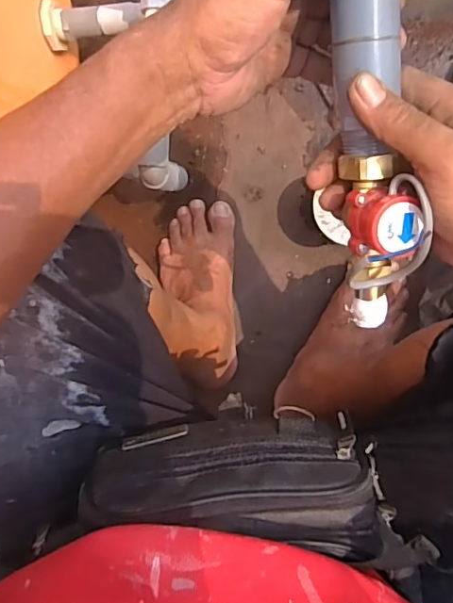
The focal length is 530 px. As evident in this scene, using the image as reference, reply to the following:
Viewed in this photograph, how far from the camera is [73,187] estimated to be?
286 millimetres

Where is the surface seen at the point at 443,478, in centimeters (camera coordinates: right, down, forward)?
(15.9, 12.9, 39.1)

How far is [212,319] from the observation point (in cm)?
66.3

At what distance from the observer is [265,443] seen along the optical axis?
14.25 inches

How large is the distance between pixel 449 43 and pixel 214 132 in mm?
336

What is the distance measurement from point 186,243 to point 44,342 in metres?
0.391

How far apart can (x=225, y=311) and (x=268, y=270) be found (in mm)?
103

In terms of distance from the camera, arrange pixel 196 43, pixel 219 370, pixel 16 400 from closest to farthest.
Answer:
pixel 196 43, pixel 16 400, pixel 219 370

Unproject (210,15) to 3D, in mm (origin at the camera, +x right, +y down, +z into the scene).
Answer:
(-8, -144, 257)

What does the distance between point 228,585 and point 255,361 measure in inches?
19.38

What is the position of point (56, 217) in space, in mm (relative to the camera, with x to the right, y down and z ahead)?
(-92, -46, 292)

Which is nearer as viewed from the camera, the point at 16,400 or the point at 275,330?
the point at 16,400

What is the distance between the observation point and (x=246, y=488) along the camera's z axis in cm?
32.5

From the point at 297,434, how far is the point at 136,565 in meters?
0.133

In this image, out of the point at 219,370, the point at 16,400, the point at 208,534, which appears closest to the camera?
the point at 208,534

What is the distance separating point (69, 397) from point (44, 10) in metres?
0.474

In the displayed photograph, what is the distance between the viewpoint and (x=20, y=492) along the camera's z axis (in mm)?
403

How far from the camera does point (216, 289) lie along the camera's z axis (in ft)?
2.323

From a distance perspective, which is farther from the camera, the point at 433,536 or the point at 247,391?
the point at 247,391

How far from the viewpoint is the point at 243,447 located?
359 mm

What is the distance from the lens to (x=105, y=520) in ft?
1.056

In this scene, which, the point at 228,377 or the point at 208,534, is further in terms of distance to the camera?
the point at 228,377

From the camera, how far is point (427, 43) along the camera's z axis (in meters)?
0.666
